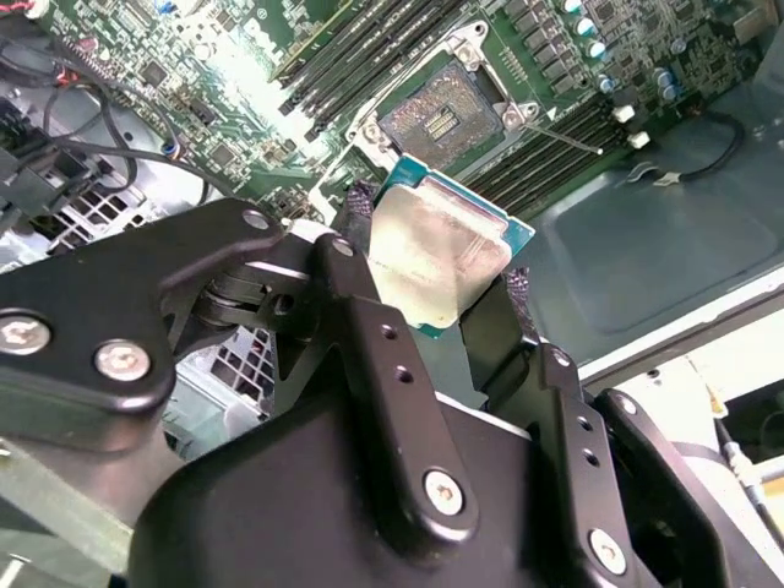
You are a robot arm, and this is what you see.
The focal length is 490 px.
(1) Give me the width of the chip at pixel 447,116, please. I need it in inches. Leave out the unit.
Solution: 2.2
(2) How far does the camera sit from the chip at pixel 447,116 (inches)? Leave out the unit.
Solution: 11.5
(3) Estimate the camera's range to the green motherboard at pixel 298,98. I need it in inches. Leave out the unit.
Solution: 11.1
